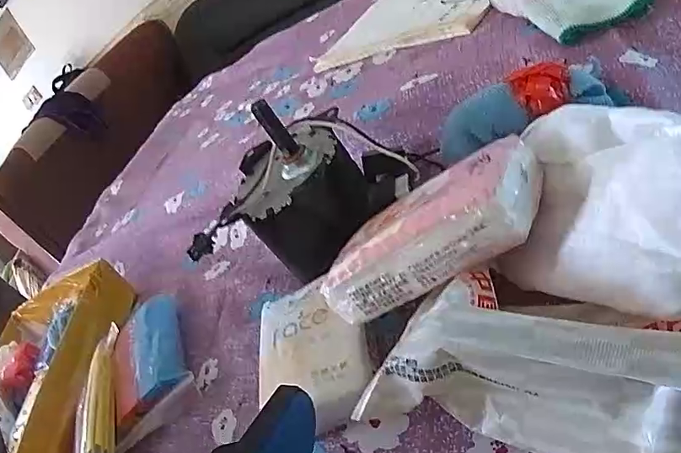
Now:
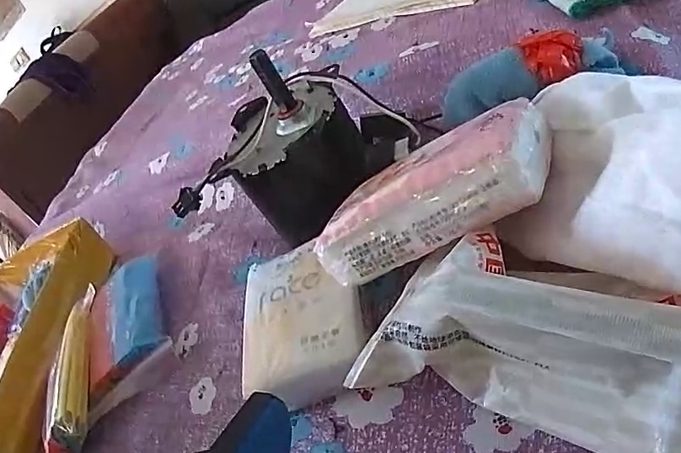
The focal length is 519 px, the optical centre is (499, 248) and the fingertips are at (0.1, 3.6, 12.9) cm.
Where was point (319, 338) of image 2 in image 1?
[329, 371]
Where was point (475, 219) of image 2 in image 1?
[465, 261]
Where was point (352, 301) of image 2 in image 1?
[358, 337]
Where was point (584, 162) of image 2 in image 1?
[571, 195]
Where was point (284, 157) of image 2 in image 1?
[289, 201]
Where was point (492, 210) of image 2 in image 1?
[480, 252]
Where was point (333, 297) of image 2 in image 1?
[340, 333]
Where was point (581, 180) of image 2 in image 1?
[567, 213]
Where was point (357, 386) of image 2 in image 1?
[364, 417]
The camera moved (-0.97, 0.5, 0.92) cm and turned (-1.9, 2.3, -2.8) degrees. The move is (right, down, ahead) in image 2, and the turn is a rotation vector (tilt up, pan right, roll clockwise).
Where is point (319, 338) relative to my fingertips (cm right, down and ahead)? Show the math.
Same point in image 1: (329, 371)
Lens distortion: too large to triangulate
Depth ≈ 16.0 cm
Right of the camera ≈ -5.9 cm
Down from the camera ≈ 2.9 cm
From the fingertips = (right, down, depth) − fingertips = (-5.9, 2.9, 16.0) − (0.1, 3.6, 12.9) = (-6.0, -0.7, 3.1) cm
Between the fingers? no
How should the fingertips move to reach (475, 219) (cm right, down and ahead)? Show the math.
Same point in image 1: (465, 261)
Lens distortion: small
With the camera's turn undone = (465, 261) rotated by (1.9, -2.3, 2.8) degrees = (444, 242)
Parallax in x = 444 − 475 = -31 px
Pixels from centre = 444 − 499 = -55 px
Depth = (focal length × move right − pixels from centre × move ahead) / parallax = (519 × (-0.97) − (-55) × 0.92) / (-31) = (-503.43 − (-50.6)) / (-31) = -452.83 / (-31) = 14.6 cm
Right of the camera = (x − centre x) × depth / focal length = (475 − 499) × 14.6 / 519 = -0.7 cm
Down from the camera = (y − centre y) × depth / focal length = (219 − 248) × 14.6 / 519 = -0.8 cm
From the fingertips = (right, down, depth) − fingertips = (-0.7, -0.8, 14.6) − (0.1, 3.6, 12.9) = (-0.8, -4.4, 1.7) cm
Between the fingers? no
